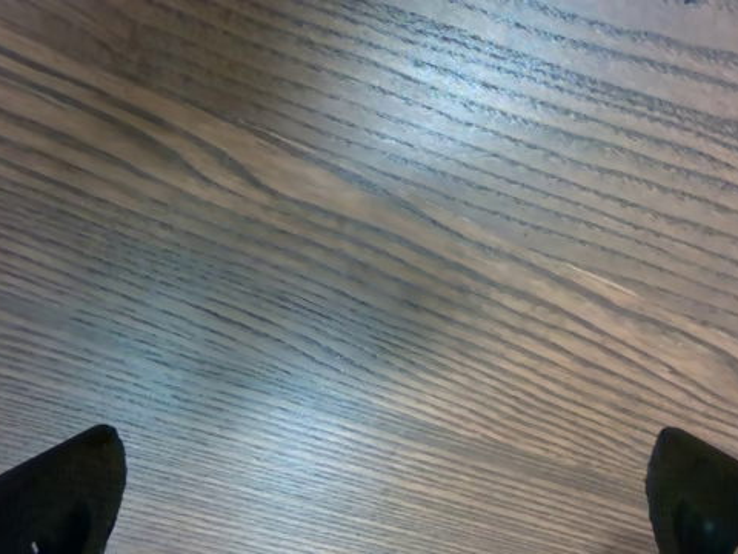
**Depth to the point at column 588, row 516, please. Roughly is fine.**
roughly 21 cm

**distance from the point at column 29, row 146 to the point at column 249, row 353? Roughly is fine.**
roughly 8 cm

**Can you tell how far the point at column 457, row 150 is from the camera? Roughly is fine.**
roughly 14 cm

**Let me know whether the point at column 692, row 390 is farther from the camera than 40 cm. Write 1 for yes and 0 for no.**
0

